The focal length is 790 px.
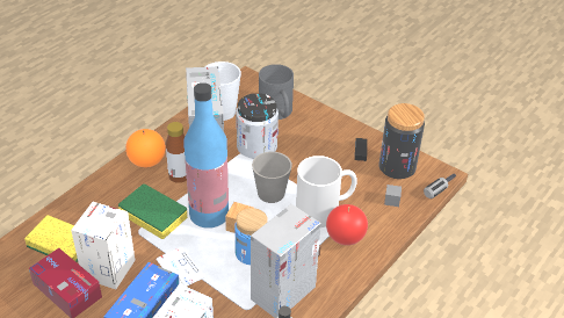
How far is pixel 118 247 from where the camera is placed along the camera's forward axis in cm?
134.3

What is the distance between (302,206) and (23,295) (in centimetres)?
52.1

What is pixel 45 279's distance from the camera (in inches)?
52.47

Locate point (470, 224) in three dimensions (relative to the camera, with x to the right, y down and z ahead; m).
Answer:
(0.621, 0.216, 2.626)

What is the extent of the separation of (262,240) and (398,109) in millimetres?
450

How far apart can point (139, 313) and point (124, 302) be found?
3.5 cm

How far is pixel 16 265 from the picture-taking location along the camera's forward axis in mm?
1411

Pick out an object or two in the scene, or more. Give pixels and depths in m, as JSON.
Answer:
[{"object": "jar", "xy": [402, 141], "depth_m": 1.529}, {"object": "mug", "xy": [277, 91], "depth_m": 1.681}, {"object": "sponge", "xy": [52, 237], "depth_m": 1.431}, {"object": "bottle", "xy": [205, 164], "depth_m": 1.378}]

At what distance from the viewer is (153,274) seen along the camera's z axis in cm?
131.2

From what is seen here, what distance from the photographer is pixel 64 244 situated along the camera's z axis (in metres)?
1.42

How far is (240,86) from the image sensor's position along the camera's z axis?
1820mm

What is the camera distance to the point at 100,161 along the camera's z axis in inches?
110.43

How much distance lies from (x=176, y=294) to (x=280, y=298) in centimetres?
17.0

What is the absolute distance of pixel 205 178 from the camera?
4.594ft

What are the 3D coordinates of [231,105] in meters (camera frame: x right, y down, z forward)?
(-0.109, -0.116, 1.702)
